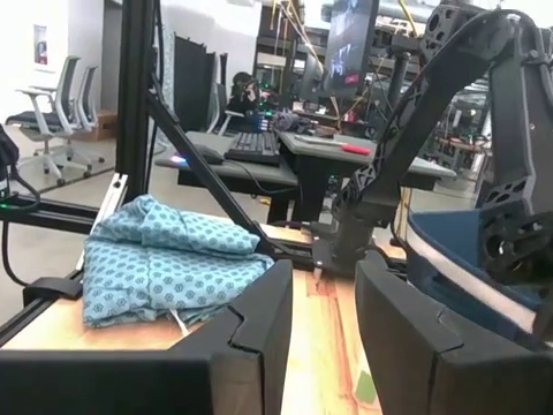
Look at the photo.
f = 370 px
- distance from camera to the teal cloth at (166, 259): 45cm
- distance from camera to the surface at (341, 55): 109cm
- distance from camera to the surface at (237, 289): 43cm
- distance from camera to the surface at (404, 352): 7cm
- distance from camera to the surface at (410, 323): 7cm
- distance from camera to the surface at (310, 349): 41cm
